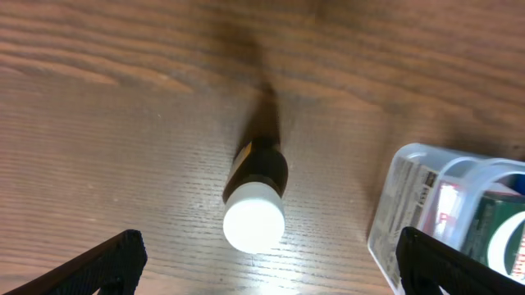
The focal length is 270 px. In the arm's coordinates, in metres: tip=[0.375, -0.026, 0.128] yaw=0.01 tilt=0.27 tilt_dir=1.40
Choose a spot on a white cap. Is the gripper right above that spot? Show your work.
White cap: pixel (254, 215)
Going straight down, the gripper lands at: (259, 211)
Offset right in the image ≈ -0.003 m
Offset up in the image ≈ -0.002 m
Image right, in the arm's axes = (cos(yaw), sin(yaw)) = (cos(0.01), sin(0.01)) = (1.000, 0.010)
Image up, in the arm's axes = (-sin(yaw), cos(yaw)) = (-0.010, 1.000)
Move = offset right × image right + offset up × image up = -0.003 × (1.000, 0.010) + (-0.002) × (-0.010, 1.000) = (-0.003, -0.002) m
Target = tip + move = (0.375, -0.026) + (-0.003, -0.002) = (0.372, -0.028) m
Length of the move = √((-0.003)² + (-0.002)²) = 0.004 m
Lined up (within 0.02 m)? 0.004 < 0.02, so yes
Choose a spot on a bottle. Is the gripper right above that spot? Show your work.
Bottle: pixel (256, 183)
Going straight down, the gripper lands at: (259, 211)
Offset right in the image ≈ -0.002 m
Offset up in the image ≈ 0.008 m
Image right, in the arm's axes = (cos(yaw), sin(yaw)) = (cos(0.01), sin(0.01)) = (1.000, 0.010)
Image up, in the arm's axes = (-sin(yaw), cos(yaw)) = (-0.010, 1.000)
Move = offset right × image right + offset up × image up = -0.002 × (1.000, 0.010) + 0.008 × (-0.010, 1.000) = (-0.002, 0.008) m
Target = tip + move = (0.375, -0.026) + (-0.002, 0.008) = (0.373, -0.018) m
Length of the move = √((-0.002)² + 0.008²) = 0.008 m
Lined up (within 0.02 m)? 0.008 < 0.02, so yes
